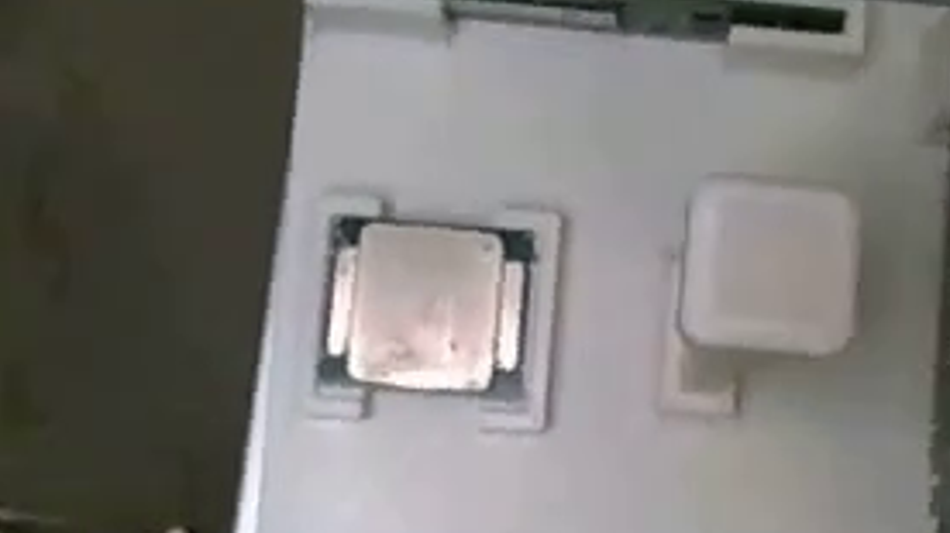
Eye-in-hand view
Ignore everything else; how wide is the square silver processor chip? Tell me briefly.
The square silver processor chip measures 4.9 centimetres across.

